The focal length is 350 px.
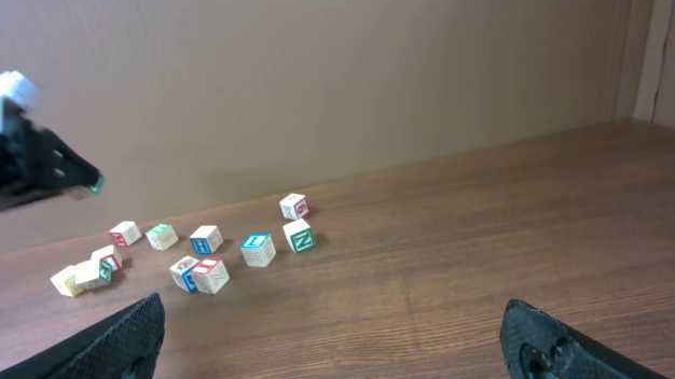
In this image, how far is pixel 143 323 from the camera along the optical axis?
3.33 inches

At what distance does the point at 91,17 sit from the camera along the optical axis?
0.52 meters

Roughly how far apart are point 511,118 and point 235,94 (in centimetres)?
47.9

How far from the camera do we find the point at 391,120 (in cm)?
60.8

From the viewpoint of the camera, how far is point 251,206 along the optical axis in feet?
2.04

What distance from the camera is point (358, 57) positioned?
0.56m

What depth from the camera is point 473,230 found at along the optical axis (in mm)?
422

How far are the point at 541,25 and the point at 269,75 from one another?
0.44m

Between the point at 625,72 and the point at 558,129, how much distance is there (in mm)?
135

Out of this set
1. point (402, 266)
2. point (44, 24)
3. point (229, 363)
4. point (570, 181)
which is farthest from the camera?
point (44, 24)

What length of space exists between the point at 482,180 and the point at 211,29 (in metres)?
0.47

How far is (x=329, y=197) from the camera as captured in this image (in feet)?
1.92

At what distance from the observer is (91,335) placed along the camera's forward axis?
2.71 inches

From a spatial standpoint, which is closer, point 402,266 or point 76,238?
point 402,266

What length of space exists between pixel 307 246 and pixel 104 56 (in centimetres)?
44.2

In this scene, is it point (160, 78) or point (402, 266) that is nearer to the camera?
point (402, 266)

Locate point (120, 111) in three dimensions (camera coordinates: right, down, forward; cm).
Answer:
(-36.4, -13.1, 57.6)

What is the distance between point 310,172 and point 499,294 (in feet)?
1.30

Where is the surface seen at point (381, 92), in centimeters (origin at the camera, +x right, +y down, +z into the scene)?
(7.3, -16.4, 58.6)

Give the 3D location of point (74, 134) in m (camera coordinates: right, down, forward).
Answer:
(-0.450, -0.095, 0.587)

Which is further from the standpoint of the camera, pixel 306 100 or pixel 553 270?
pixel 306 100

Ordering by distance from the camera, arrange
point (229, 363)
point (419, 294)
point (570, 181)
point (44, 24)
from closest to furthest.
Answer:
point (229, 363) < point (419, 294) < point (570, 181) < point (44, 24)

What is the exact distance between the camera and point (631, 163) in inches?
19.08
